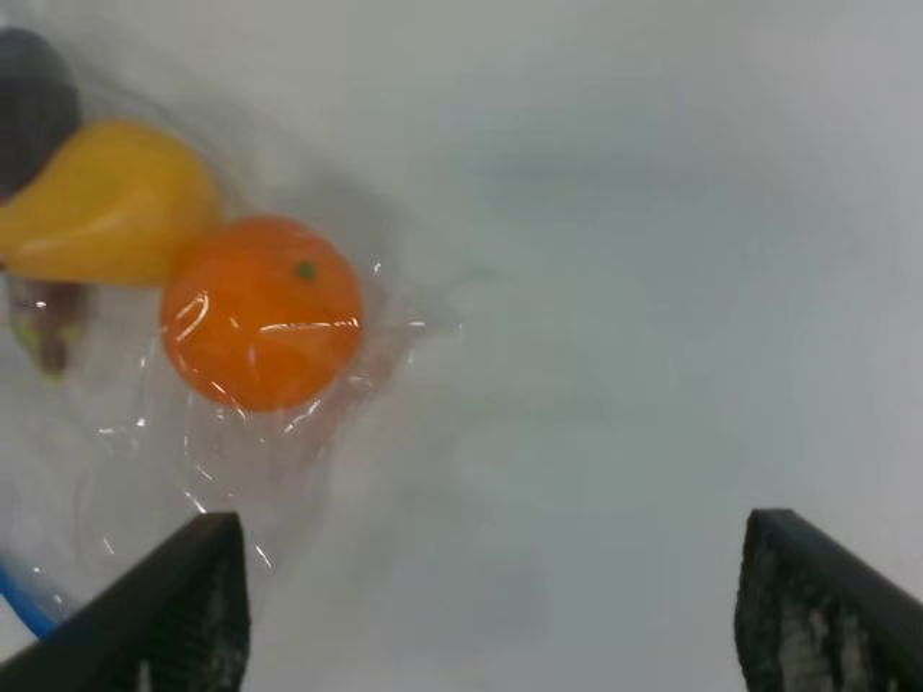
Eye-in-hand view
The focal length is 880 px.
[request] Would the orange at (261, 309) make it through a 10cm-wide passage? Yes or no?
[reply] Yes
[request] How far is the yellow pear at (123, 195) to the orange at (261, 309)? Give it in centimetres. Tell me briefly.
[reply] 7.7cm or so.
